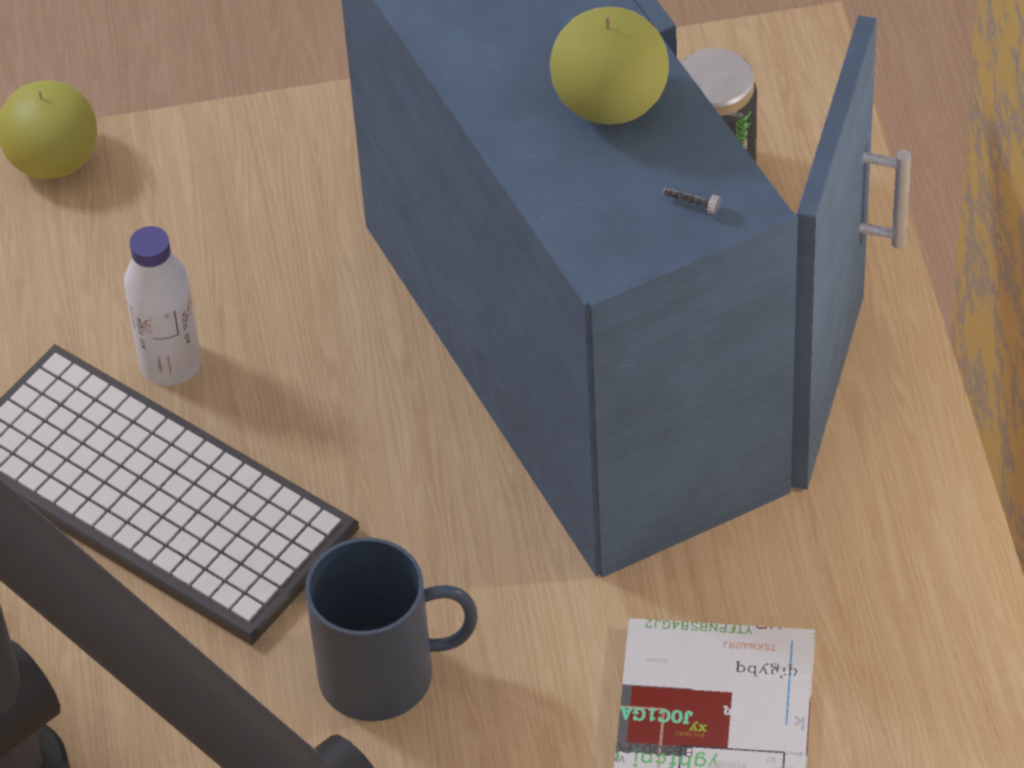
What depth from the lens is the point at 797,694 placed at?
285.5 centimetres

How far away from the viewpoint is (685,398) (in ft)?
9.244

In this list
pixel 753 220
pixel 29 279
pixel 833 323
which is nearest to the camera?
pixel 753 220

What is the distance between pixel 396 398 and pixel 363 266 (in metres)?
0.137

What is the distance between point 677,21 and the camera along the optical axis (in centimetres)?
412.6

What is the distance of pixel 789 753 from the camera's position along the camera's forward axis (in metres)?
2.824

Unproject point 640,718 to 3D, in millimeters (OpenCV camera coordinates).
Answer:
(93, 242, 2847)

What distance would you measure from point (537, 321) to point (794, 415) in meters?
0.225

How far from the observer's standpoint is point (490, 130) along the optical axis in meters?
2.785

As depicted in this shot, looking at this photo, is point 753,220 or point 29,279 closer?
point 753,220

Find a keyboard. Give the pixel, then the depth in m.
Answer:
[162,495], 2.979 m

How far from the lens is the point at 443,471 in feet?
9.853

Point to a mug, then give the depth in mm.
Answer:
[376,627], 2912 mm

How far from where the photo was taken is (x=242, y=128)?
10.587 ft

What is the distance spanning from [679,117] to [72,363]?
566 millimetres

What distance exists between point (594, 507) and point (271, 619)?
0.843 feet

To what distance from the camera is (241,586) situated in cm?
292.4

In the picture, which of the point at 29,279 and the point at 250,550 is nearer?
the point at 250,550

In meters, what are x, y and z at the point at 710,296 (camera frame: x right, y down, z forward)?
(0.138, -0.061, 2.741)
